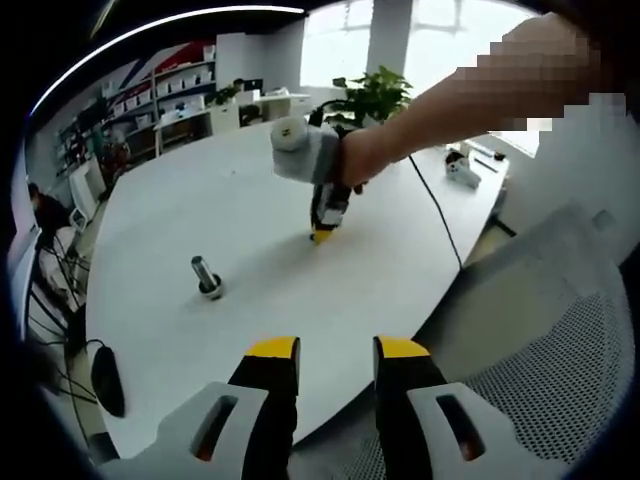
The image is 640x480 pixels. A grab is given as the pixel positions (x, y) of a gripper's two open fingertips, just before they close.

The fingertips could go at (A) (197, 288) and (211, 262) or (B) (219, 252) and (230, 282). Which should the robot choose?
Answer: A

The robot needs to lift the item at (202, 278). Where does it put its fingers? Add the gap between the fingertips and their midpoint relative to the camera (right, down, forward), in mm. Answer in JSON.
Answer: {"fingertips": [[191, 286], [220, 266]], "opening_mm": 52, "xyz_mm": [-170, 42, 244]}

